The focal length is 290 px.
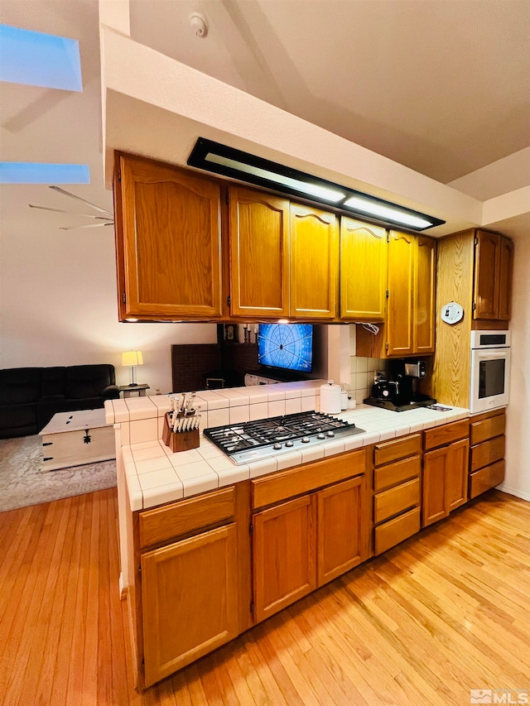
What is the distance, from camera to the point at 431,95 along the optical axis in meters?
1.82

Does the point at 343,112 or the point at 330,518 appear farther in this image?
the point at 343,112

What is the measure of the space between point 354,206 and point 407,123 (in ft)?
3.09

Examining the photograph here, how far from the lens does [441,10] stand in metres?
1.32

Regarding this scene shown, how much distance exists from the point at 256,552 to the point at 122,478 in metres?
0.79

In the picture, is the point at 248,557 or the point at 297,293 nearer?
the point at 248,557

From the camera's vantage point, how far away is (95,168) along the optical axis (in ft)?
9.80

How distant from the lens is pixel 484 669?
4.09 feet

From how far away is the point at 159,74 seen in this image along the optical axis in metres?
1.01

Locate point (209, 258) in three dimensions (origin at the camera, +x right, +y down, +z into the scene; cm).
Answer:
(-29, -48, 145)

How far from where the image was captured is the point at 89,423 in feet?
11.2

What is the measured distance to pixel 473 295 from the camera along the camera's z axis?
223cm

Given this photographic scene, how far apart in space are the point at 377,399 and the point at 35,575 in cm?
265

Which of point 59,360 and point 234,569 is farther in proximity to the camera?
point 59,360

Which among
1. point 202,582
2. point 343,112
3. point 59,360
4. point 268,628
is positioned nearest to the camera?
point 202,582

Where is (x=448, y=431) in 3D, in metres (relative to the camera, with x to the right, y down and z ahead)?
(1.37, 0.59, 2.12)

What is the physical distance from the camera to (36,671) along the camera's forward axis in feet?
4.12

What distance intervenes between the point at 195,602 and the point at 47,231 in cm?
538

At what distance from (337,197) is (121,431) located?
5.87 ft

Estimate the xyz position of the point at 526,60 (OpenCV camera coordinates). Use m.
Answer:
(1.45, -1.63, 1.59)

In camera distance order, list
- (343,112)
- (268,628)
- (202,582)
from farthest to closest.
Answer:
1. (343,112)
2. (268,628)
3. (202,582)

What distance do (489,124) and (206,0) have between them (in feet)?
6.79

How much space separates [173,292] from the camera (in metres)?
1.38
